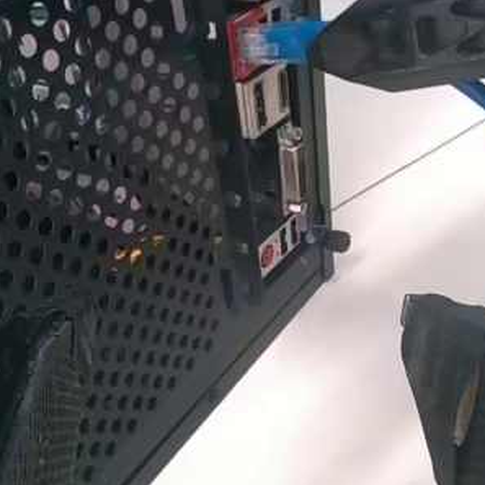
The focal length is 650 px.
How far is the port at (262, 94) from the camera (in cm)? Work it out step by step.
Actual size ≈ 2.0 cm
Edges: (261, 74), (264, 131)
Size in pixels = √((264 - 261)² + (131 - 74)²) = 57 px
Depth = focal length × actual size / size in pixels = 650 × 2.0 / 57 = 22.8 cm
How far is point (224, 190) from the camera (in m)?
0.214
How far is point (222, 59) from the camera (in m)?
0.193
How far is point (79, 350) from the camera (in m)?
0.108
